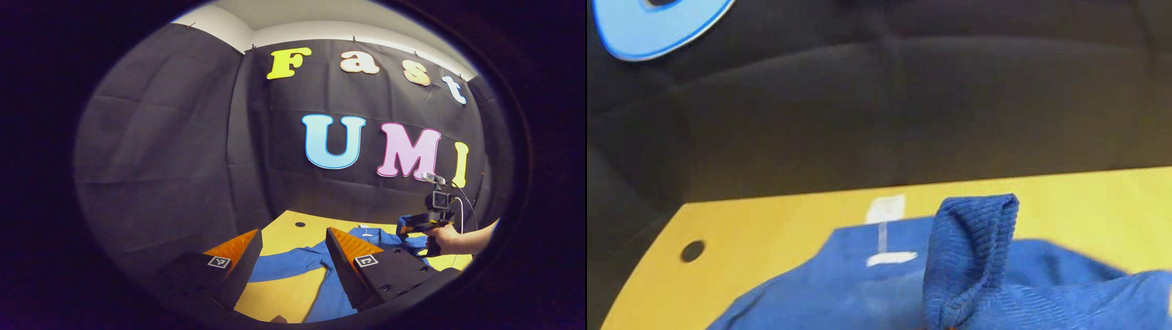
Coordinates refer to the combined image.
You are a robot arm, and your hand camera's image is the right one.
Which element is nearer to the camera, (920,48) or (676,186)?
(920,48)

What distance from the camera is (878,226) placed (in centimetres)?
40.9

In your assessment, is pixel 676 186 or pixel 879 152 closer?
pixel 879 152

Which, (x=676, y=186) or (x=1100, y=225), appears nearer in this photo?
(x=1100, y=225)

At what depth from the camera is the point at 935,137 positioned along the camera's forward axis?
17.22 inches

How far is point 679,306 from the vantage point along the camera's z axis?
0.362 metres

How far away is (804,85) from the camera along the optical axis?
1.309ft

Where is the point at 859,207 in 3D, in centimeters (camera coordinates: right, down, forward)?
(-3.0, 7.0, 48.3)

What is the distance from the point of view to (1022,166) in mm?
453

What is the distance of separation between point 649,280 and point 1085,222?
67.2 centimetres

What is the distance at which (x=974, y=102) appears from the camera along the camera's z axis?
1.289ft

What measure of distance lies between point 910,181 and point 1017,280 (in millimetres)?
249

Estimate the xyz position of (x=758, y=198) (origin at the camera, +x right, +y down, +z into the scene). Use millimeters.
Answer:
(-218, 62, 564)

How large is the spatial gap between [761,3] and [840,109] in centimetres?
18.7

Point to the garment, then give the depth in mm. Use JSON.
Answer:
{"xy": [840, 328], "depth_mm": 288}

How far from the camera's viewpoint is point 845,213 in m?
0.478

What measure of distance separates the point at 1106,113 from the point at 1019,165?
0.157 m

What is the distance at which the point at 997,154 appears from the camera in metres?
0.443
